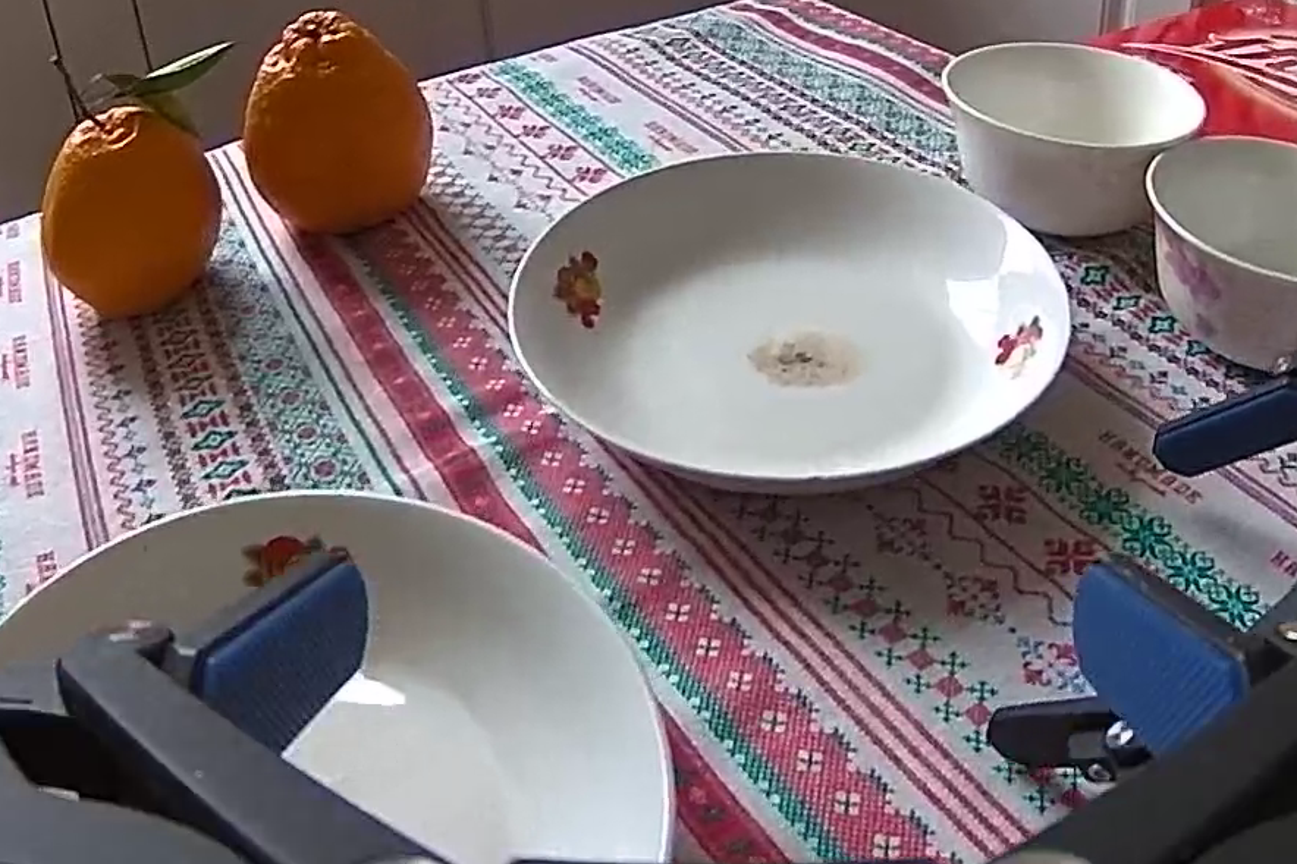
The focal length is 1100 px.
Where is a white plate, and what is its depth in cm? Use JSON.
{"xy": [753, 321], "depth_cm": 39.1}
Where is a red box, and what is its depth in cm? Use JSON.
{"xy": [1275, 71], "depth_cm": 61.0}
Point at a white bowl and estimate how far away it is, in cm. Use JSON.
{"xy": [1080, 150], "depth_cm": 38.8}
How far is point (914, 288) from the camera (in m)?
0.397
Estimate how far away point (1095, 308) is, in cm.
39.7
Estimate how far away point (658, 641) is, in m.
0.277
